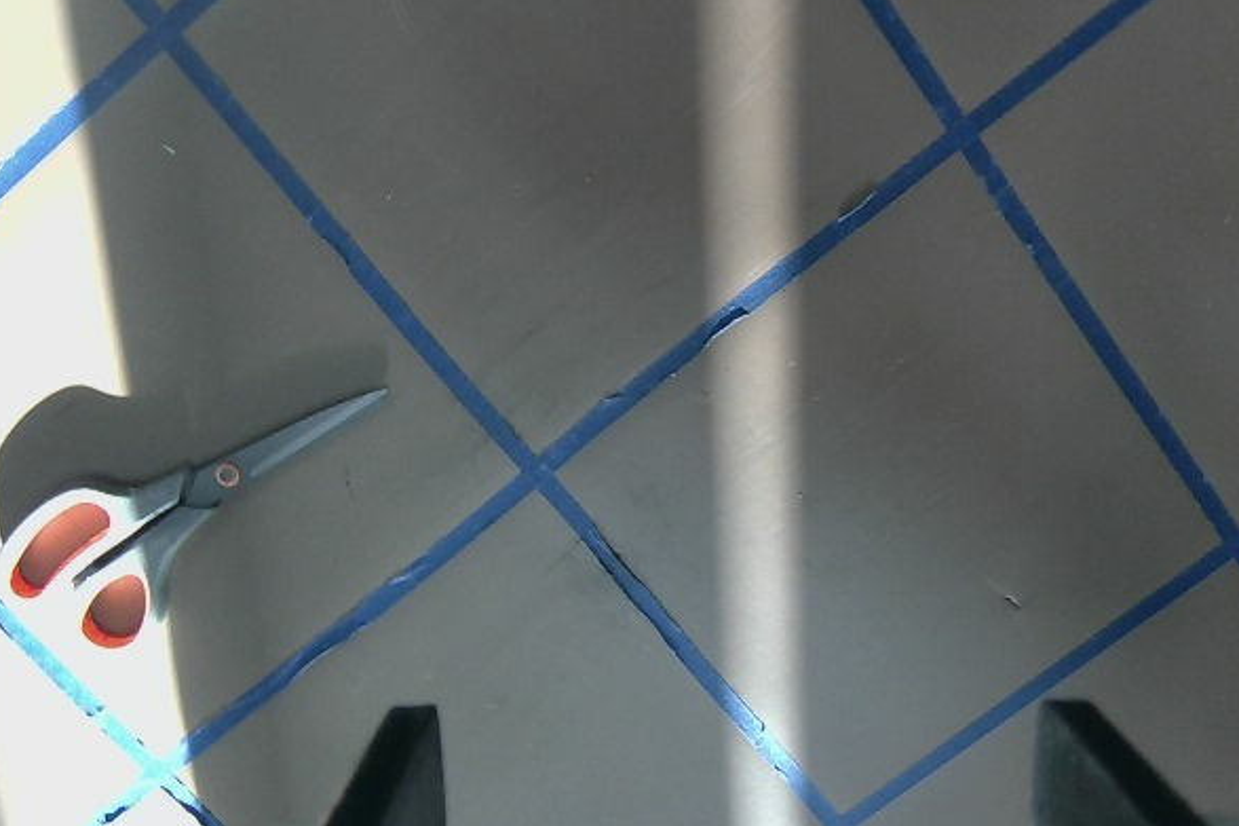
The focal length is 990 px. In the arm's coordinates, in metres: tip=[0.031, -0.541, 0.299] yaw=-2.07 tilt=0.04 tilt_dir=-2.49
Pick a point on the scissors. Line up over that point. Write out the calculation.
Scissors: pixel (89, 548)
Going straight down, the gripper lands at: (681, 413)
Error right in the image ≈ -0.264 m
Error up in the image ≈ -0.053 m
Image right, in the arm's axes = (cos(yaw), sin(yaw)) = (cos(-2.07), sin(-2.07)) = (-0.479, -0.878)
Image up, in the arm's axes = (-sin(yaw), cos(yaw)) = (0.878, -0.479)
Move = error right × image right + error up × image up = -0.264 × (-0.479, -0.878) + (-0.053) × (0.878, -0.479) = (0.080, 0.257) m
Goal = tip + move = (0.031, -0.541) + (0.080, 0.257) = (0.111, -0.284) m
Distance to move = √(0.080² + 0.257²) = 0.269 m
Lined up before moving (within 0.02 m)? 0.269 ≥ 0.02, so no
